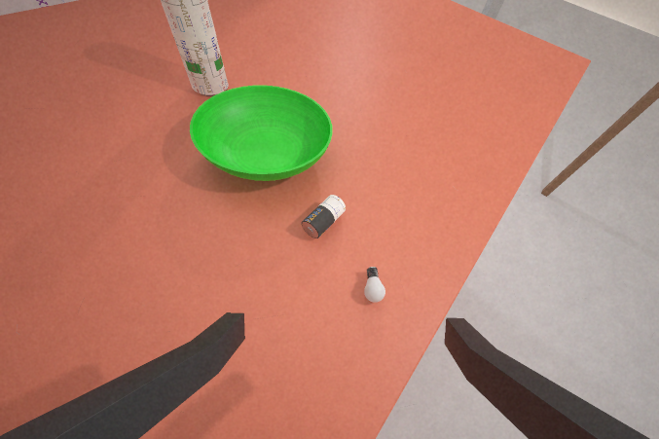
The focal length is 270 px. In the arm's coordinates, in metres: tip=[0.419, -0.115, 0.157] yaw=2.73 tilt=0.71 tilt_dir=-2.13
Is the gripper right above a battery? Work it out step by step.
Battery: pixel (323, 216)
Where the gripper would land if lowered vertically: (329, 361)
Gap right in the image ≈ -0.017 m
Gap up in the image ≈ 0.143 m
Image right, in the arm's axes = (cos(yaw), sin(yaw)) = (cos(2.73), sin(2.73)) = (-0.916, 0.400)
Image up, in the arm's axes = (-sin(yaw), cos(yaw)) = (-0.400, -0.916)
Move = gap right · image right + gap up · image up = -0.017 · (-0.916, 0.400) + 0.143 · (-0.400, -0.916) = (-0.042, -0.138) m
Goal = tip + move = (0.419, -0.115) + (-0.042, -0.138) = (0.377, -0.253) m
Distance to move = √((-0.042)² + (-0.138)²) = 0.144 m
Lined up (within 0.02 m)? 0.144 ≥ 0.02, so no
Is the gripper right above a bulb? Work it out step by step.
Bulb: pixel (374, 286)
Where the gripper would land if lowered vertically: (329, 361)
Gap right in the image ≈ 0.039 m
Gap up in the image ≈ 0.067 m
Image right, in the arm's axes = (cos(yaw), sin(yaw)) = (cos(2.73), sin(2.73)) = (-0.916, 0.400)
Image up, in the arm's axes = (-sin(yaw), cos(yaw)) = (-0.400, -0.916)
Move = gap right · image right + gap up · image up = 0.039 · (-0.916, 0.400) + 0.067 · (-0.400, -0.916) = (-0.063, -0.046) m
Goal = tip + move = (0.419, -0.115) + (-0.063, -0.046) = (0.356, -0.161) m
Distance to move = √((-0.063)² + (-0.046)²) = 0.078 m
Lined up (within 0.02 m)? 0.078 ≥ 0.02, so no
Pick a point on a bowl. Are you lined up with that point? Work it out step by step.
Bowl: pixel (261, 131)
Where the gripper would land if lowered vertically: (329, 361)
Gap right in the image ≈ -0.116 m
Gap up in the image ≈ 0.295 m
Image right, in the arm's axes = (cos(yaw), sin(yaw)) = (cos(2.73), sin(2.73)) = (-0.916, 0.400)
Image up, in the arm's axes = (-sin(yaw), cos(yaw)) = (-0.400, -0.916)
Move = gap right · image right + gap up · image up = -0.116 · (-0.916, 0.400) + 0.295 · (-0.400, -0.916) = (-0.012, -0.317) m
Goal = tip + move = (0.419, -0.115) + (-0.012, -0.317) = (0.407, -0.432) m
Distance to move = √((-0.012)² + (-0.317)²) = 0.317 m
Lined up (within 0.02 m)? 0.317 ≥ 0.02, so no
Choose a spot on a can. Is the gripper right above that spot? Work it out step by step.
Can: pixel (193, 31)
Where the gripper would land if lowered vertically: (329, 361)
Gap right in the image ≈ -0.201 m
Gap up in the image ≈ 0.365 m
Image right, in the arm's axes = (cos(yaw), sin(yaw)) = (cos(2.73), sin(2.73)) = (-0.916, 0.400)
Image up, in the arm's axes = (-sin(yaw), cos(yaw)) = (-0.400, -0.916)
Move = gap right · image right + gap up · image up = -0.201 · (-0.916, 0.400) + 0.365 · (-0.400, -0.916) = (0.038, -0.415) m
Goal = tip + move = (0.419, -0.115) + (0.038, -0.415) = (0.457, -0.530) m
Distance to move = √(0.038² + (-0.415)²) = 0.417 m
Lined up (within 0.02 m)? 0.417 ≥ 0.02, so no
